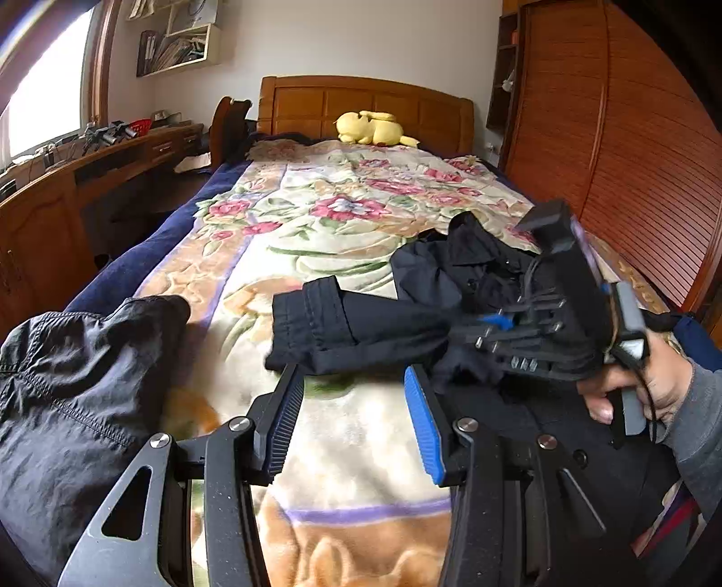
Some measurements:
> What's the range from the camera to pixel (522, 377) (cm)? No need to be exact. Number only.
27
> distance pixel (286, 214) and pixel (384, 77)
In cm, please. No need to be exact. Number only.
148
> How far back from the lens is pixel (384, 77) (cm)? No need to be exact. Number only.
135
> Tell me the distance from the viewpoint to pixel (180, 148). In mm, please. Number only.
1163
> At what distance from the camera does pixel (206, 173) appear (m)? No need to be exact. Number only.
1.09
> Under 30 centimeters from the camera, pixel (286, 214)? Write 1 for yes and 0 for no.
0
